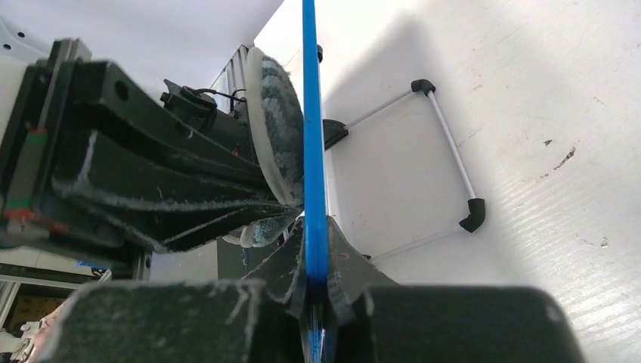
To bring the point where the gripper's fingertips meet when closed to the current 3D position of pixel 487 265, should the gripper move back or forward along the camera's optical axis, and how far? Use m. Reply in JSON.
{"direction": "forward", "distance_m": 0.067}

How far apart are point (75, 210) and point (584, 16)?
32.2 centimetres

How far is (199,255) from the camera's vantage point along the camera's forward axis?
0.515m

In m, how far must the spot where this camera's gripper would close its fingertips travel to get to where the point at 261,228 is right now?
0.062

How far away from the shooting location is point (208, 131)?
1.772 ft

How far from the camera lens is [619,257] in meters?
0.173

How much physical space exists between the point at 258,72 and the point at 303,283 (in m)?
0.097

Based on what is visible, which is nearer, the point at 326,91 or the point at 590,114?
the point at 590,114

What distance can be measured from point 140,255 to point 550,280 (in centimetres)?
23.0

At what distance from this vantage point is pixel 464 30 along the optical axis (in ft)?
0.988

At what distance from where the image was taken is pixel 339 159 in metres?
0.361

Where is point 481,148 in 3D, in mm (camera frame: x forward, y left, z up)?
(249, -123, 27)

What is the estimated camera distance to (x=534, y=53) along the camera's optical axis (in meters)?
0.245

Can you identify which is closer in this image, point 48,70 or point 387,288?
point 387,288

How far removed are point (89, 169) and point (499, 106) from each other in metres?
0.264

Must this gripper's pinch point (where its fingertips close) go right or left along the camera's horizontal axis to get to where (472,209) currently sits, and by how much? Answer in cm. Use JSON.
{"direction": "right", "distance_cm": 11.0}

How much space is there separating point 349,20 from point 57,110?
0.422 metres

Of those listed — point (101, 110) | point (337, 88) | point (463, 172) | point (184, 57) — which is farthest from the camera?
point (184, 57)

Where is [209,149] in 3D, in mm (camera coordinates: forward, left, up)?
(156, 53, 17)

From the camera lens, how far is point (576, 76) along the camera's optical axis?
0.720 feet

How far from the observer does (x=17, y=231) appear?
94 mm

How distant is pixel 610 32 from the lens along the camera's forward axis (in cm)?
21.5

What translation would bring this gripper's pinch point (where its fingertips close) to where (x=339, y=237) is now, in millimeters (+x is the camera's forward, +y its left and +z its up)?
(-35, -8, -1)

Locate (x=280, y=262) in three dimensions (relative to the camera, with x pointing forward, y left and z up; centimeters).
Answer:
(9.2, 1.1, -2.2)

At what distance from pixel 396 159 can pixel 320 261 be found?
0.746ft

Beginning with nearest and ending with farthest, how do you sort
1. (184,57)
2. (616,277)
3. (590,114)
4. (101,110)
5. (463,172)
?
(101,110) < (616,277) < (590,114) < (463,172) < (184,57)

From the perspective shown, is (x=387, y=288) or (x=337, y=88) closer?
(x=387, y=288)
